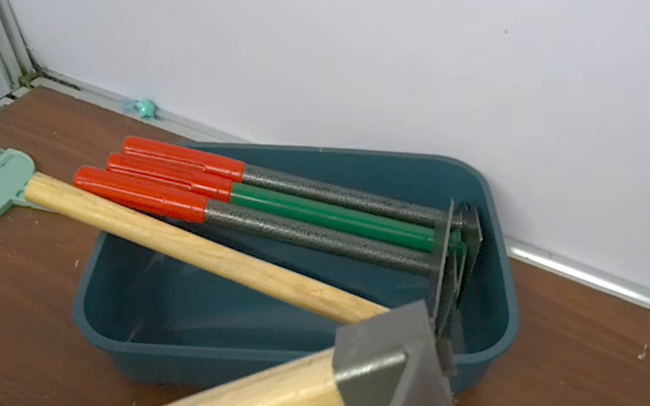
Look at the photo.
measured depth of pixel (400, 238)	55.0 cm
pixel (536, 355) or pixel (240, 234) farther away	Pixel (240, 234)
farther target (pixel (330, 170), pixel (126, 372))	Pixel (330, 170)
depth reading for pixel (382, 125)	61.7 cm
sensor-to-pixel (2, 284) distance	57.3 cm
Euclidean distance pixel (126, 372) to pixel (382, 125)	34.8 cm
